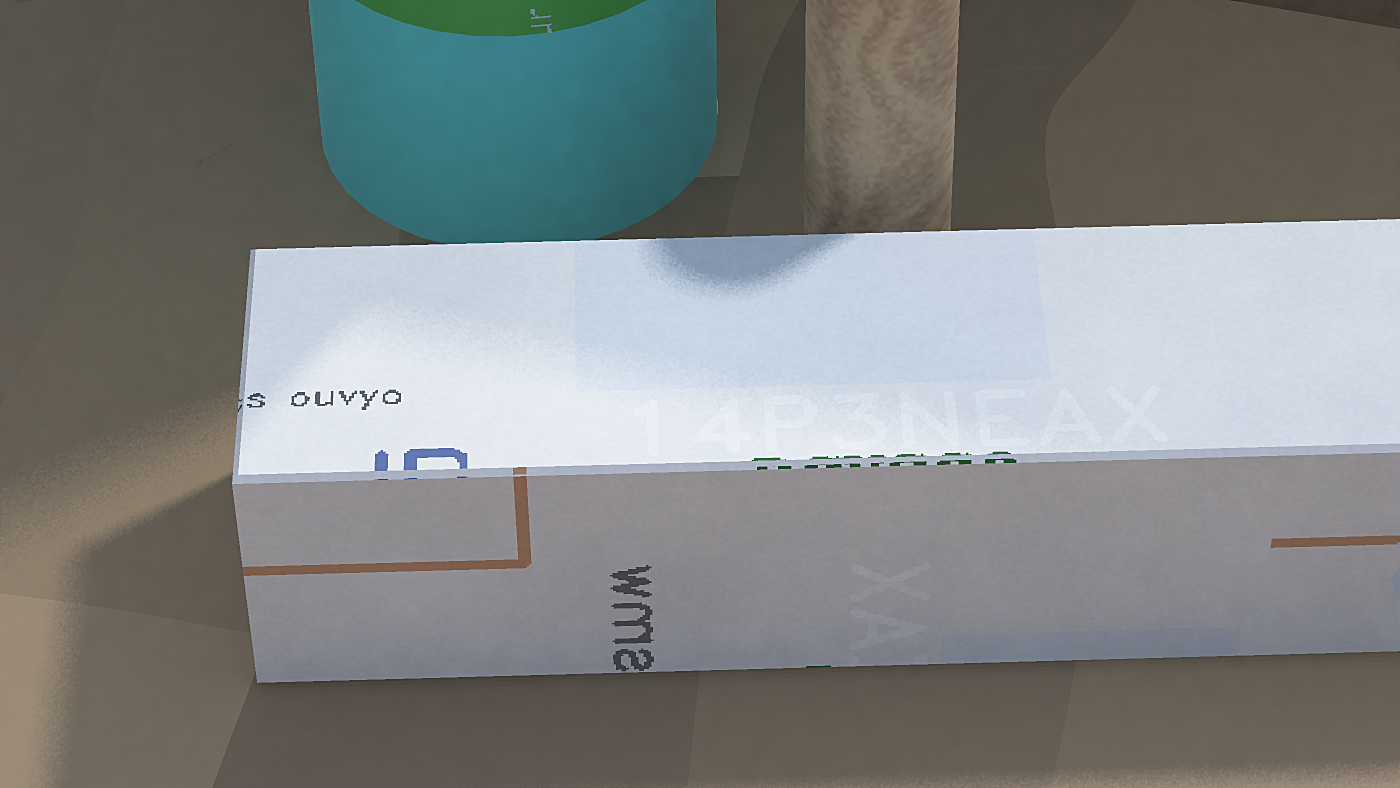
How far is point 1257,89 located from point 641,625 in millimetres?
152

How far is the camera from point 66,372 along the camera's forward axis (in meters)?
0.578

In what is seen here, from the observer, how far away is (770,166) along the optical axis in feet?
1.999

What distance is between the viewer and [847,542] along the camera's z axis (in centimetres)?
51.9

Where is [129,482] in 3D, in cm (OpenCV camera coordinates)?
(-7.9, 1.2, 56.2)

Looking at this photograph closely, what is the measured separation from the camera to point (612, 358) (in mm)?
523

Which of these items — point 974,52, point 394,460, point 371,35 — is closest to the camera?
point 394,460

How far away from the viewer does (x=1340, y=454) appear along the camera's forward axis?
51.0 centimetres

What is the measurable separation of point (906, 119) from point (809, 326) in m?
0.032

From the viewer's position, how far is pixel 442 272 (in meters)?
0.535

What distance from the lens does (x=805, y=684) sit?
534 mm

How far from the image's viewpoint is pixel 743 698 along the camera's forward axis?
1.745 ft

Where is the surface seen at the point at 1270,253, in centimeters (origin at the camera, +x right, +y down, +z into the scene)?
(7.5, -1.8, 53.6)

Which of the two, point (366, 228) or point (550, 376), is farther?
point (366, 228)

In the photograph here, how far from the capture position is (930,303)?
53.0cm

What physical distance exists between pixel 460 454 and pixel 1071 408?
0.077 m

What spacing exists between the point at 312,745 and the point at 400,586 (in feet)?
0.080

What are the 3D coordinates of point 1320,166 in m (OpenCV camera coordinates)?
(0.092, -0.034, 0.608)

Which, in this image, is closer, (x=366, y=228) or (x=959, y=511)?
(x=959, y=511)

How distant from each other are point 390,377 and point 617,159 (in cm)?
8.1

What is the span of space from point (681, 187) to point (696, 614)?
98mm

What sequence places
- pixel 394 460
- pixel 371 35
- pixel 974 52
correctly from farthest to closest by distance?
pixel 974 52, pixel 371 35, pixel 394 460
